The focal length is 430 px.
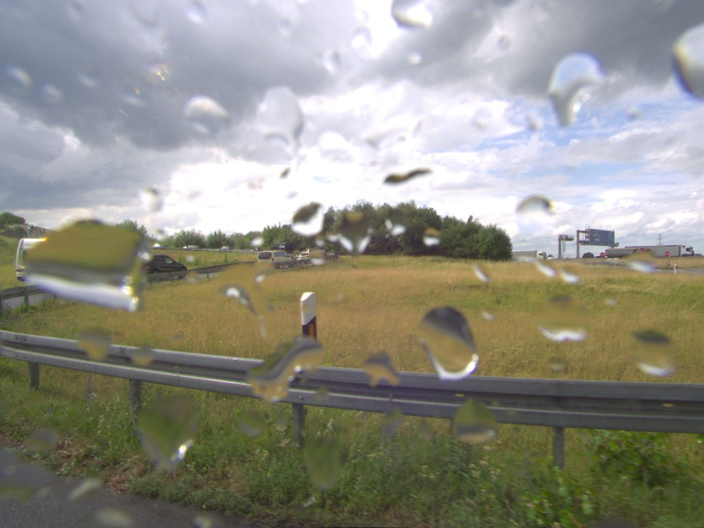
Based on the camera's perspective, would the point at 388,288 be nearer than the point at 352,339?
No

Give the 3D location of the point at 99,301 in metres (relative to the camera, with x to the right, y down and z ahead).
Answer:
(-10.09, 1.43, 17.43)

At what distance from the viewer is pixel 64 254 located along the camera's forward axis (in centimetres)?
2218

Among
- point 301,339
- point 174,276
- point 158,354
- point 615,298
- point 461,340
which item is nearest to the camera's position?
point 158,354

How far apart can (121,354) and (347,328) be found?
5150mm

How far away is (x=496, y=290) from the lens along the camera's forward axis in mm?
26074

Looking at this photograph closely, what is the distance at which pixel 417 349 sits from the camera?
9.11 meters

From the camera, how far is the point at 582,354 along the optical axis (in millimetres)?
8884

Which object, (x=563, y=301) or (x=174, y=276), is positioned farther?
(x=174, y=276)

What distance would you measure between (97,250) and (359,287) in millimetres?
14992

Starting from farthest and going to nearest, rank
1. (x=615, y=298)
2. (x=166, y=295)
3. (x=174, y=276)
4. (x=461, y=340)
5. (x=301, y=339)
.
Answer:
(x=174, y=276), (x=615, y=298), (x=166, y=295), (x=461, y=340), (x=301, y=339)

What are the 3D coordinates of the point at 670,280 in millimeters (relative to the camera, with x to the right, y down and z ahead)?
(20677, 1029, 27640)

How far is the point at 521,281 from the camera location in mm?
28872

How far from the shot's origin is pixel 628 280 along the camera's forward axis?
28944mm

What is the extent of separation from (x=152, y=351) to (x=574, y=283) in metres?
26.0

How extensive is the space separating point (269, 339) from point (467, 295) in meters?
16.9

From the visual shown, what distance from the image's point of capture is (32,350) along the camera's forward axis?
17.3 feet

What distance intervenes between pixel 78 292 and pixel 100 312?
20.8ft

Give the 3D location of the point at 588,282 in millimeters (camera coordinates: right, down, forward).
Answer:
(16079, 1213, 28973)

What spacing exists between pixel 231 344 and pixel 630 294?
23.2m

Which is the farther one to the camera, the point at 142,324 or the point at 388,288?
the point at 388,288

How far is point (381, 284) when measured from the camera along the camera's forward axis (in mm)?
27920

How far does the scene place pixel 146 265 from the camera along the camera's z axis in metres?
28.8
